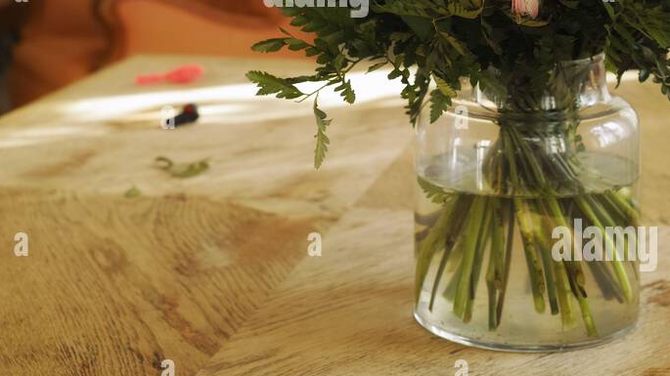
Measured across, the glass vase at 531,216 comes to 0.18 m.
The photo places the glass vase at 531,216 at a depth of 1.45 m.
